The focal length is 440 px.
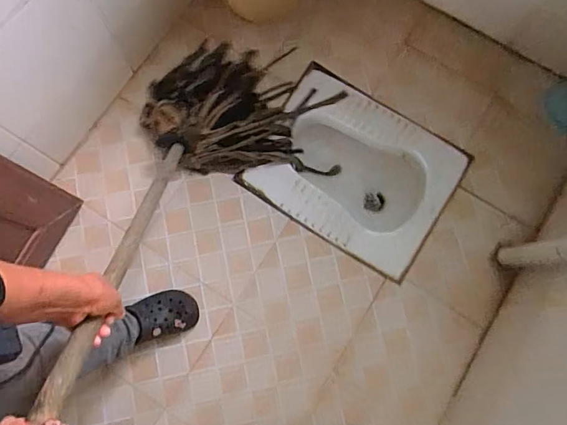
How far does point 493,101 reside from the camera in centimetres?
119.5

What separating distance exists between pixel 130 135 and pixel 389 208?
0.756 meters

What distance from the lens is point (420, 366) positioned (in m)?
1.044

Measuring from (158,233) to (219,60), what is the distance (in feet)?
1.635

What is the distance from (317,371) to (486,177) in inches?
26.31

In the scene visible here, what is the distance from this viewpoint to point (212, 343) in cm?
109.0

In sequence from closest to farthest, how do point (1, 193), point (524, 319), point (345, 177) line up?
point (1, 193), point (524, 319), point (345, 177)

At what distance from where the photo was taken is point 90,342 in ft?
1.780

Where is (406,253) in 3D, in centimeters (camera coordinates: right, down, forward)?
(31.9, 10.6, 113.6)

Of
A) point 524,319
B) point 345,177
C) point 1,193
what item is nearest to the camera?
point 1,193

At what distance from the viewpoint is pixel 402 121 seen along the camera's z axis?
3.932 ft

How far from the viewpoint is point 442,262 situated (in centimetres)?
112.1

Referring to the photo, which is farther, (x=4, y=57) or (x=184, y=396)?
(x=184, y=396)

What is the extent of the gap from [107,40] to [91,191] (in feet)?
1.267

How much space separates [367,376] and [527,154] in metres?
0.705

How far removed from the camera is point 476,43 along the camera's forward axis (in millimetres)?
1210

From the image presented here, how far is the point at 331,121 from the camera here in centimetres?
120.5

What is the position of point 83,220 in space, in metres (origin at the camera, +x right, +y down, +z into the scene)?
(-0.521, 0.020, 1.139)

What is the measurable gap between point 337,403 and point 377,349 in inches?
6.25

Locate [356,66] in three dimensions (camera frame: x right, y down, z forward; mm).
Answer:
(206, -411, 1231)

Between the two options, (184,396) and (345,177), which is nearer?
(184,396)

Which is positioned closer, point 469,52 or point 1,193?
point 1,193

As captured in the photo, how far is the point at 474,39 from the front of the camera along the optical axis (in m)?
1.212
